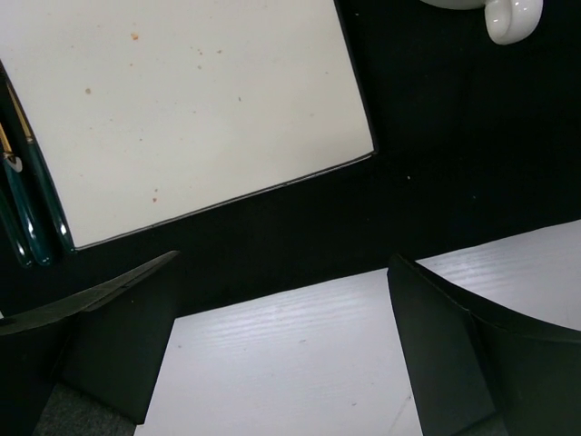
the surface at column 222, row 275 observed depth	0.25 meters
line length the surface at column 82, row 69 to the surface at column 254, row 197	0.14 meters
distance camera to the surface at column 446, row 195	0.21 meters
